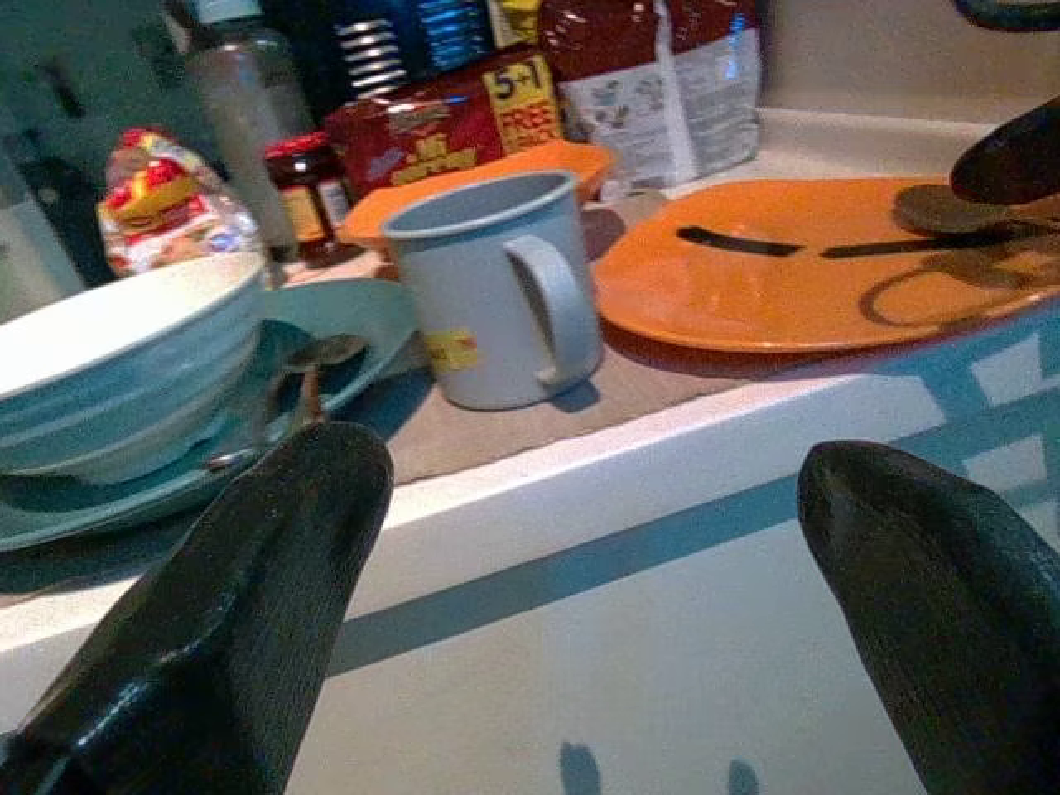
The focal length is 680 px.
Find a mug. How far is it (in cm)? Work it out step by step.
Position in the image: (494, 290)
Edge pixels: (419, 321), (588, 267)
Apparent size = sqrt((588 - 419)**2 + (321 - 267)**2) = 177 px
Real size ~ 7.0 cm
Distance from the camera = focal length * real size / apparent size = 680 * 7.0 / 177 = 26.9 cm
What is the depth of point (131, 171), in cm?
47.7
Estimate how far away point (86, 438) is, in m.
0.248
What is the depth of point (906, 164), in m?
0.409
